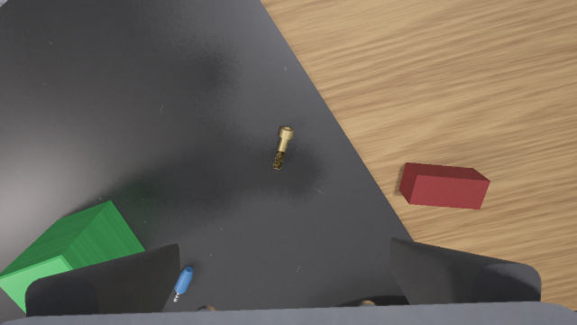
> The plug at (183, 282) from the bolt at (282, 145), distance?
14.0 centimetres
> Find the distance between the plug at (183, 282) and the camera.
26.9 centimetres
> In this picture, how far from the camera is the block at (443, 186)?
23.1 centimetres
